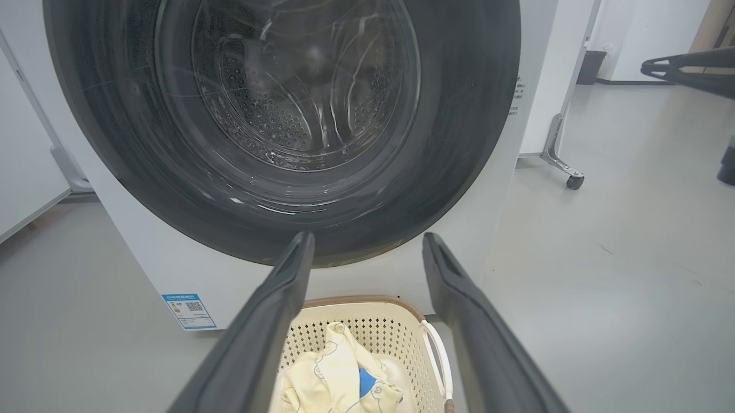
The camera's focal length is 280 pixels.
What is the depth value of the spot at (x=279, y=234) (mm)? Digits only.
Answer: 386
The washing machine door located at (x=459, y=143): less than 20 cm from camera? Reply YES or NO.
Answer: NO
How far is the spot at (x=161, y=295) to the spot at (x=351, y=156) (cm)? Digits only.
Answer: 41.0
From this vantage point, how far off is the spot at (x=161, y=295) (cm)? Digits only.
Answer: 48.2
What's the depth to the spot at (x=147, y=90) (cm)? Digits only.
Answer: 30.6
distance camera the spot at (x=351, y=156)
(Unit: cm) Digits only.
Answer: 40.3
